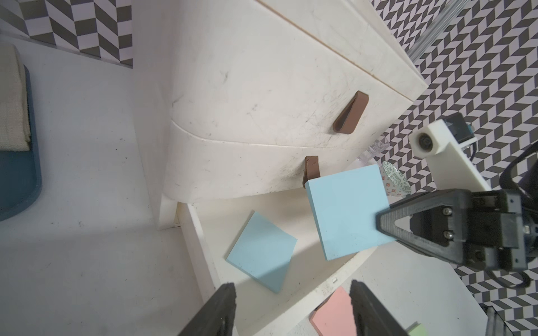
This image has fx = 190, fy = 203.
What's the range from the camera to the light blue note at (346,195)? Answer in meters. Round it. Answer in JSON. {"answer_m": 0.20}
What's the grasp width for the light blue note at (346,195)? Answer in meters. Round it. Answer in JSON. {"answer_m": 0.08}
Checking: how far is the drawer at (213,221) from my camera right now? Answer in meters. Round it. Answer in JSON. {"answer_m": 0.26}
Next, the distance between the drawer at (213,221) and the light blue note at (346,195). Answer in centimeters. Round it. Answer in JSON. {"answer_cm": 18}
